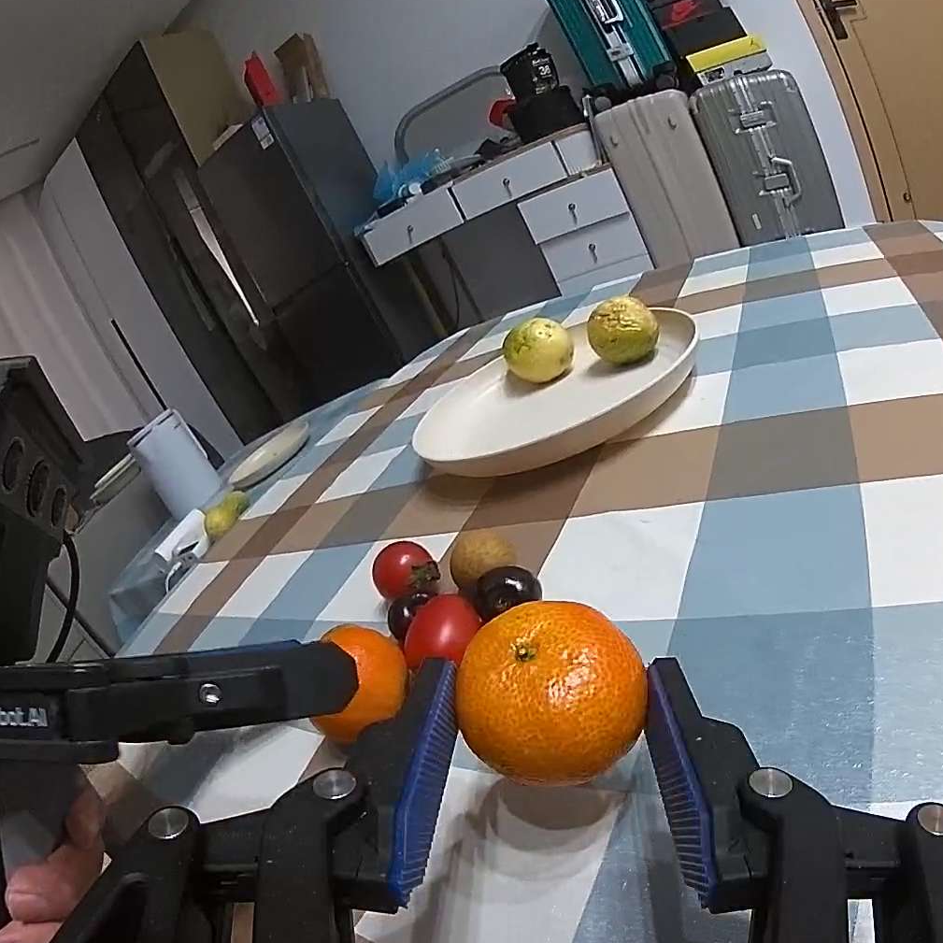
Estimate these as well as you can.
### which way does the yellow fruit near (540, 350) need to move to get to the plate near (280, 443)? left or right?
left

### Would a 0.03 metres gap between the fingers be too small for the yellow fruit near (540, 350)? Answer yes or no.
yes

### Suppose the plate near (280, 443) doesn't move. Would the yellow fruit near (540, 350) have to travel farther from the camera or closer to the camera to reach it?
farther

